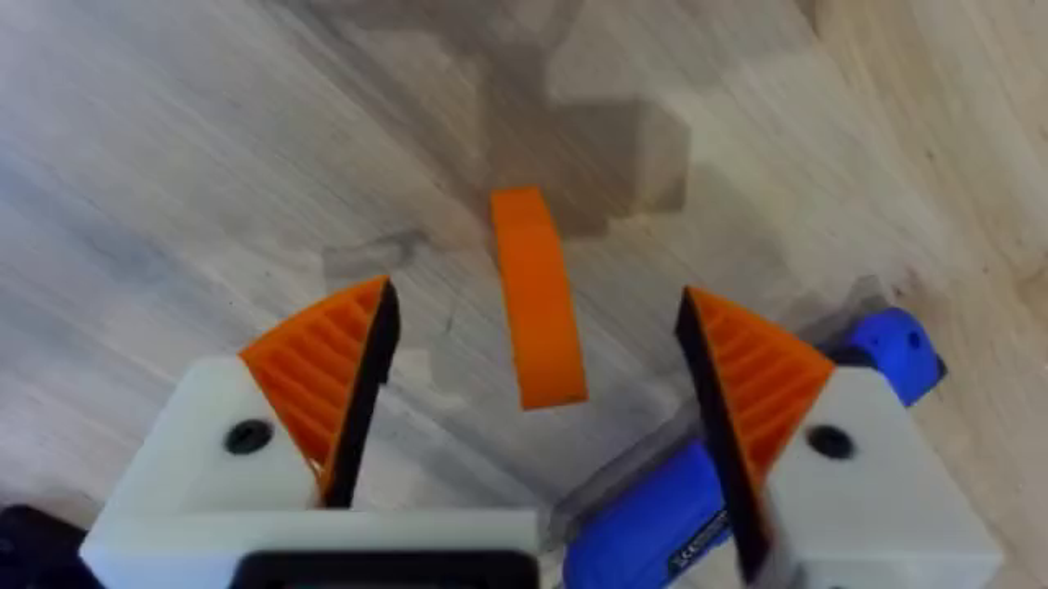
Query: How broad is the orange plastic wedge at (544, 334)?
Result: 1.8 cm
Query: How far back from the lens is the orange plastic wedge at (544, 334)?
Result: 17.3 cm
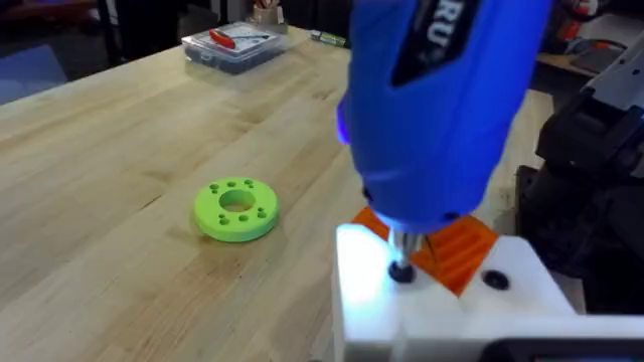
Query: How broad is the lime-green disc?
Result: 8.5 cm
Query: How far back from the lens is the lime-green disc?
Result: 41.3 cm
